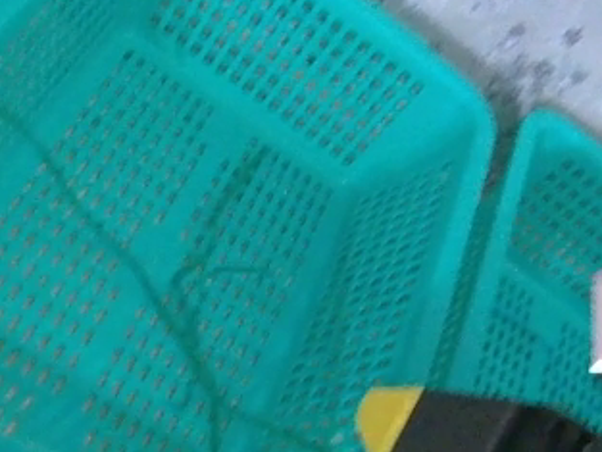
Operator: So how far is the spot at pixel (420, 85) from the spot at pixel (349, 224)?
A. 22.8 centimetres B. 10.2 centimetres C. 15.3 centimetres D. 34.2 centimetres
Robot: B
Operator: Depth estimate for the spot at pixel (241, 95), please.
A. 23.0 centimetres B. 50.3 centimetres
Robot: B
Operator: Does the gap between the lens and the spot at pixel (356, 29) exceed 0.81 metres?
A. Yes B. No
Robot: B
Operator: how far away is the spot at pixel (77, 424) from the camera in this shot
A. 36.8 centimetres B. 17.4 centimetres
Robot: A
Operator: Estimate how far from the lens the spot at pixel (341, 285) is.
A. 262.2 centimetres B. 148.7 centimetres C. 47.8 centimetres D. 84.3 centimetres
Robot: C
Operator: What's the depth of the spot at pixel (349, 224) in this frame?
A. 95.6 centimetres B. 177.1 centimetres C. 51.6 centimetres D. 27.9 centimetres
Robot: C
